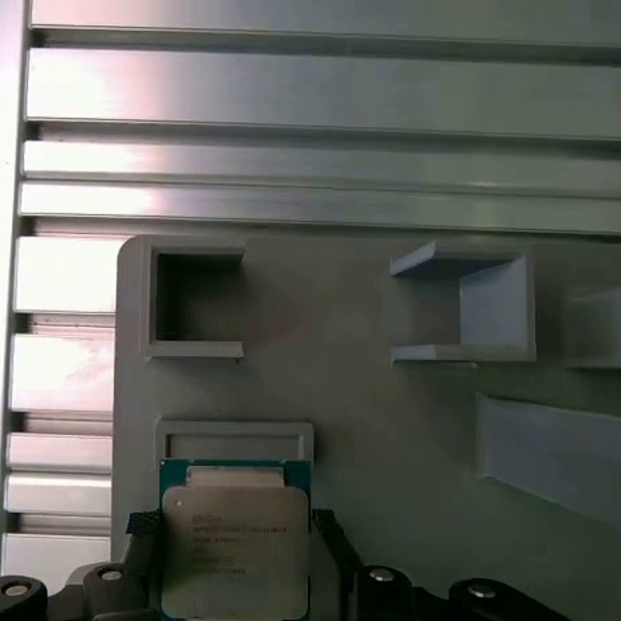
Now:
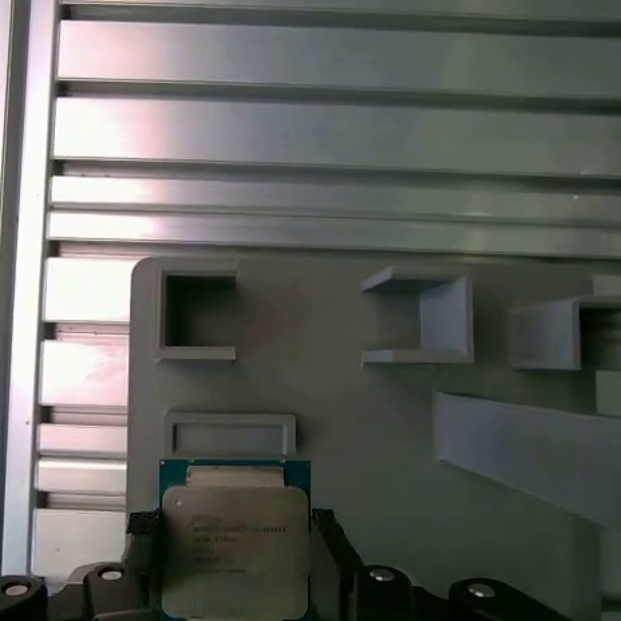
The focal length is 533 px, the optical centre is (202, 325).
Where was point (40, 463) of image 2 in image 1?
[10, 480]
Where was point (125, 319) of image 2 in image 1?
[110, 308]
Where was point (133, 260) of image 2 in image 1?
[120, 239]
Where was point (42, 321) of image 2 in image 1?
[12, 312]
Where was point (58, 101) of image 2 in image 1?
[32, 52]
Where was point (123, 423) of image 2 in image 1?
[108, 431]
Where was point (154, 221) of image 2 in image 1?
[144, 193]
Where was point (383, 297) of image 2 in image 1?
[417, 283]
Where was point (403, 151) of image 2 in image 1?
[437, 112]
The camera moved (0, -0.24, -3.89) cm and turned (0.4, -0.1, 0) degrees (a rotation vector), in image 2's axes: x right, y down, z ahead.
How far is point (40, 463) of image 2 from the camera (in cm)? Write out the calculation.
Match in image 1: (10, 480)
Lens distortion: small
With the camera's turn undone = (10, 480) rotated by (-0.4, 0.1, 0) degrees = (11, 484)
Parallax in x = 11 - 40 = -29 px
Pixels from centre = 11 - 202 = -191 px
Depth = (focal length * move right - pixels from centre * move ahead) / parallax = (533 * 0 - (-191) * (-3.89)) / (-29) = (0 - 742.99) / (-29) = -742.99 / (-29) = 25.6 cm
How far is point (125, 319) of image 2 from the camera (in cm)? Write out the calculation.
Match in image 1: (110, 308)
Lens distortion: small
With the camera's turn undone = (110, 308) rotated by (-0.4, 0.1, 0) degrees = (111, 312)
Parallax in x = 111 - 125 = -14 px
Pixels from centre = 111 - 202 = -91 px
Depth = (focal length * move right - pixels from centre * move ahead) / parallax = (533 * 0 - (-91) * (-3.89)) / (-14) = (0 - 353.99) / (-14) = -353.99 / (-14) = 25.3 cm
